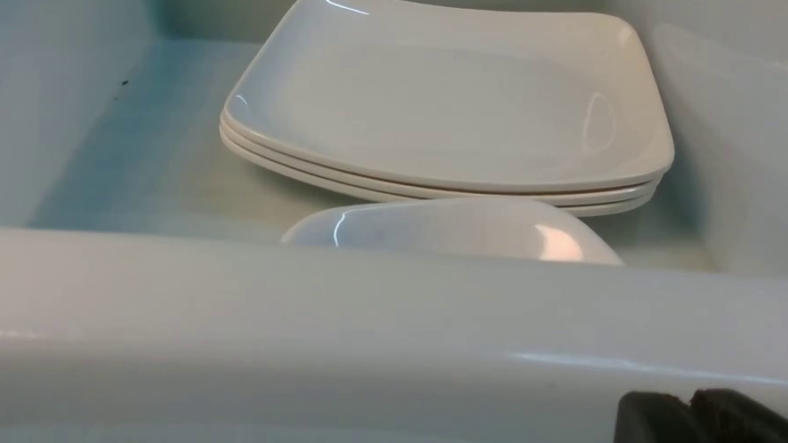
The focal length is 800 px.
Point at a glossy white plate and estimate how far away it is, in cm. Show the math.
Pixel: (404, 92)
Edges: (243, 75), (664, 114)
Size in the image = sqrt((664 - 243)**2 + (114 - 75)**2) = 423 px
Actual size ~ 23.1 cm
Distance = focal length * actual size / size in the image = 800 * 23.1 / 423 = 43.7 cm
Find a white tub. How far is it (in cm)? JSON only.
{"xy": [92, 390], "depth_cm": 13.1}
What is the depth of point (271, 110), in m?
0.433
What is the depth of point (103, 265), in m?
0.138
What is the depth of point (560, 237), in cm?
29.6
